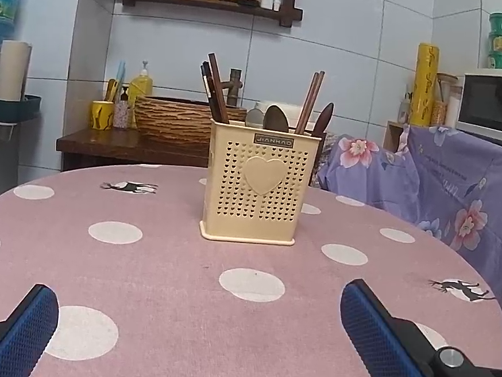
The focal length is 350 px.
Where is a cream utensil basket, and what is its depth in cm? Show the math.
Location: (260, 170)
Edge pixels: (207, 179), (305, 190)
Size in pixels = sqrt((305 - 207)^2 + (190 - 179)^2) = 99 px
Physical size: about 13.4 cm
Distance = focal length * physical size / size in pixels = 350 * 13.4 / 99 = 47.4 cm
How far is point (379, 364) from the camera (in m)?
0.079
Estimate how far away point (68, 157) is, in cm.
110.2
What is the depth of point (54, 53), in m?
1.012
